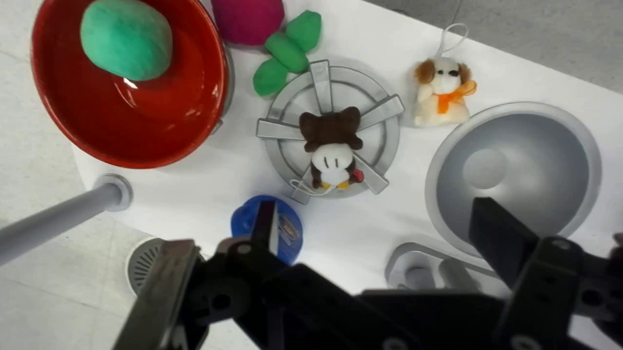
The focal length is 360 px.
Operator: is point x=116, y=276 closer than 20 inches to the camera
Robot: nope
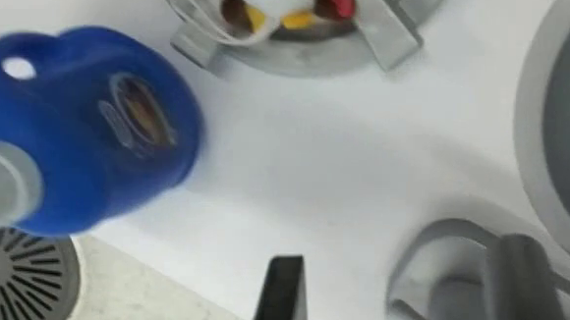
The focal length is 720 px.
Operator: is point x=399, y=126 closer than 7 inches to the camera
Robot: nope
